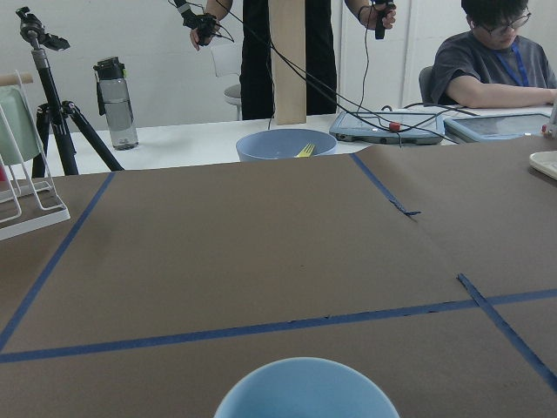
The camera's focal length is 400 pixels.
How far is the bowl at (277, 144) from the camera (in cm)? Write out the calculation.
Actual size: about 19.6 cm
Edges: (236, 147), (335, 139)
Apparent size = sqrt((335 - 236)^2 + (147 - 139)^2) = 99 px
Distance from the camera = focal length * actual size / apparent size = 400 * 19.6 / 99 = 79.2 cm
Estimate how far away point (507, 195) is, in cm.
52.9
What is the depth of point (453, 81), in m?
1.384
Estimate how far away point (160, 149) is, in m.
1.089
